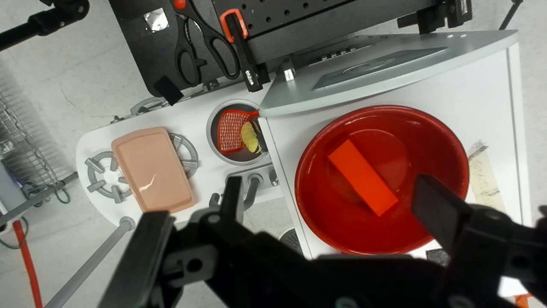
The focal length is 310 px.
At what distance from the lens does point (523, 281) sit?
4.56 inches

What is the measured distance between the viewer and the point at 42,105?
1279mm

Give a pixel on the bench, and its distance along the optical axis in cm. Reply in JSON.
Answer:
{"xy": [149, 55], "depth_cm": 45.5}

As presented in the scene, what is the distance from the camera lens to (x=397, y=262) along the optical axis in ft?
0.310

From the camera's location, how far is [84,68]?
3.943 feet

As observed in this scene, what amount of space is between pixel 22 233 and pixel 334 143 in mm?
1808

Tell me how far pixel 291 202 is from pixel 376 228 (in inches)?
3.84

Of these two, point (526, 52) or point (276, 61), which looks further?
point (526, 52)

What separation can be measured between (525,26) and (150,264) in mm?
1336

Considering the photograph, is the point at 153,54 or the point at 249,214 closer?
the point at 153,54

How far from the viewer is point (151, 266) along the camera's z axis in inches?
3.53

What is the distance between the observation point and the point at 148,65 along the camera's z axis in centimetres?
46.1

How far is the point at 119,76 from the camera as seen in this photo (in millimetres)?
1201

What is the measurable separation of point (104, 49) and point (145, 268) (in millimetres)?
1299

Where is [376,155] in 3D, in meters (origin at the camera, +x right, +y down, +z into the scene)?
(0.113, 0.002, 0.340)

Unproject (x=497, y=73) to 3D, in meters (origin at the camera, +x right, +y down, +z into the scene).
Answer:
(0.217, -0.078, 0.303)

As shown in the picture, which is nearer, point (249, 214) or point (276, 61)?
point (276, 61)

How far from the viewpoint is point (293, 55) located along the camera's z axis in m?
0.610
